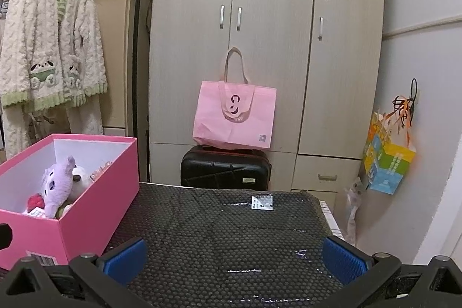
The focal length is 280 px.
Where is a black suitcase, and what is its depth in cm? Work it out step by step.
Pixel: (205, 167)
Opposite edges: (181, 165), (270, 172)
Size in pixels = sqrt((270 - 181)^2 + (172 - 165)^2) = 89 px
Real size ≈ 35.3 cm
Distance = focal length * real size / size in pixels = 280 * 35.3 / 89 = 111.1 cm
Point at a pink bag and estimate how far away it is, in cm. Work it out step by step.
Pixel: (234, 115)
Opposite edges: (199, 94), (275, 103)
Size in pixels = sqrt((275 - 199)^2 + (103 - 94)^2) = 77 px
Real size ≈ 30.9 cm
Distance = focal length * real size / size in pixels = 280 * 30.9 / 77 = 112.4 cm
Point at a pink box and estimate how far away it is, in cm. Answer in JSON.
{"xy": [54, 240], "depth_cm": 24.5}
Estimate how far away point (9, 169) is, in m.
0.35
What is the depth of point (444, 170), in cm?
61.5
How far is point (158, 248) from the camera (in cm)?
38.6
